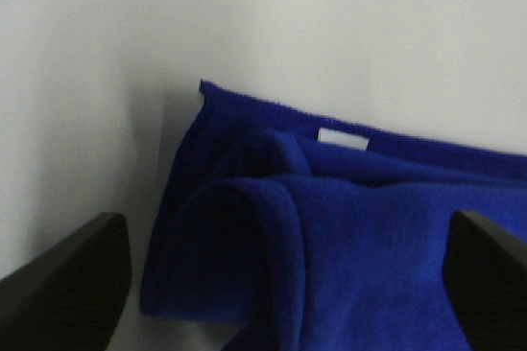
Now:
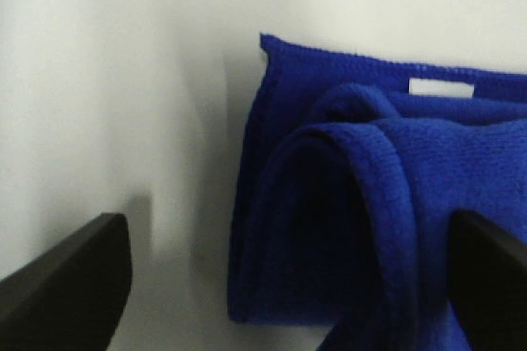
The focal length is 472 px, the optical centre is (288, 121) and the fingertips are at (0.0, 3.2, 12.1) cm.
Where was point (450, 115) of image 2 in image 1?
[345, 167]
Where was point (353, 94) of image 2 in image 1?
[270, 139]
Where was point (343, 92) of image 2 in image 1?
[262, 135]
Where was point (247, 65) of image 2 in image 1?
[185, 100]
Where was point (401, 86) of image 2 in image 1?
[312, 134]
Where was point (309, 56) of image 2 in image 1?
[240, 101]
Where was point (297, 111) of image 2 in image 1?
[221, 142]
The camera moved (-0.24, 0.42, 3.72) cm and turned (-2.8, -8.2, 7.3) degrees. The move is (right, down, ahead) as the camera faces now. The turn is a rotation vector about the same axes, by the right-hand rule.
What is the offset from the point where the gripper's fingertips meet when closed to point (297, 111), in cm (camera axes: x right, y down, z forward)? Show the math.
Match in image 1: (221, 142)
Lens distortion: small
Without the rotation = (221, 142) rotated by (2.8, 8.2, -7.3) degrees = (291, 123)
Disparity in y = 123 - 111 = 12 px
Pixels from centre = 123 - 121 = 2 px
Depth = (focal length · move down - pixels from centre · move ahead) / disparity = (472 · 0.42 - 2 · 3.72) / 12 = (198.24 - 7.44) / 12 = 190.8 / 12 = 15.9 cm
Right of the camera = (x - centre x) · depth / focal length = (297 - 288) · 15.9 / 472 = 0.3 cm
Down from the camera = (y - centre y) · depth / focal length = (111 - 121) · 15.9 / 472 = -0.3 cm
Offset = (right, down, depth) - fingertips = (0.3, -0.3, 15.9) - (0.0, 3.2, 12.1) = (0.3, -3.5, 3.8) cm
Between the fingers? no
